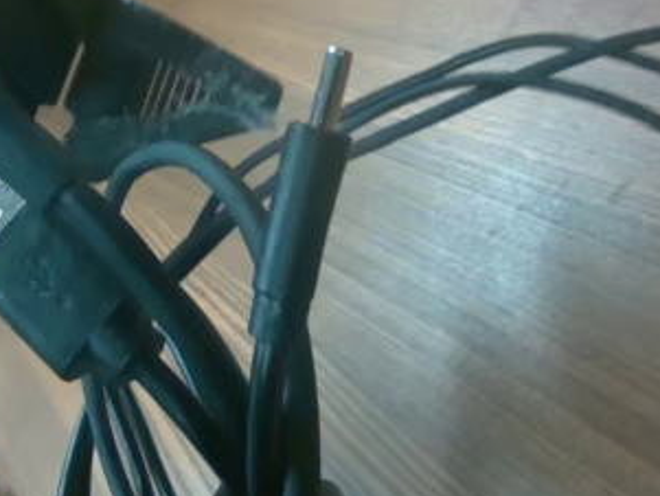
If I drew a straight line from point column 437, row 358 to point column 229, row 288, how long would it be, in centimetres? 15.1 centimetres
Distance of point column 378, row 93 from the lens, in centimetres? 40.4 centimetres
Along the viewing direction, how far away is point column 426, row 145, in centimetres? 37.1 centimetres
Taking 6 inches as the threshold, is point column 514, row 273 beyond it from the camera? yes
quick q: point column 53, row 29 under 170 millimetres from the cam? no
